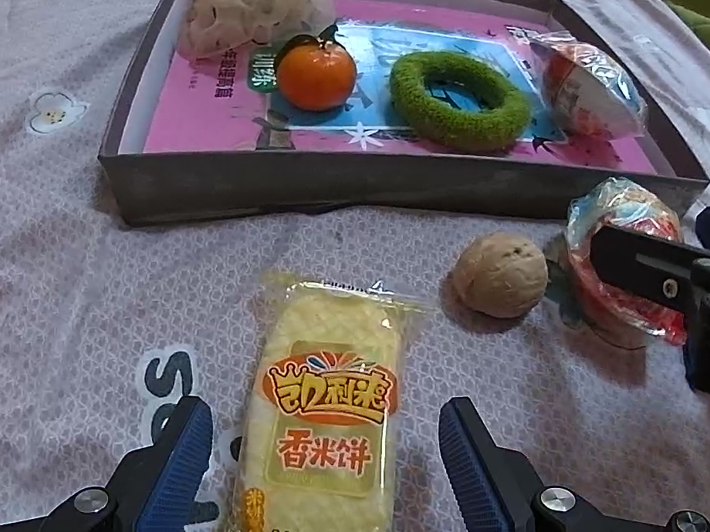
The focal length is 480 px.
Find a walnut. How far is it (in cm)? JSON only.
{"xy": [500, 275], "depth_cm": 15.0}
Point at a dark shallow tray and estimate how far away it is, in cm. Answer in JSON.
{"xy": [400, 194], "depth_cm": 18.9}
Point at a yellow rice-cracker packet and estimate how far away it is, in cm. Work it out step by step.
Location: (322, 433)
Edges: (244, 416), (391, 439)
Span in pixels = sqrt((391 - 244)^2 + (439 - 416)^2) = 149 px
Physical span ≈ 3.8 cm
Depth = focal length * physical span / span in pixels = 480 * 3.8 / 149 = 12.2 cm
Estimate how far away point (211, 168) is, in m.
0.169
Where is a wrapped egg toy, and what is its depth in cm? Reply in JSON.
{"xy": [593, 86], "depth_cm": 20.6}
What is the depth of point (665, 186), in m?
0.193
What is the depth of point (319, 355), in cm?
12.9
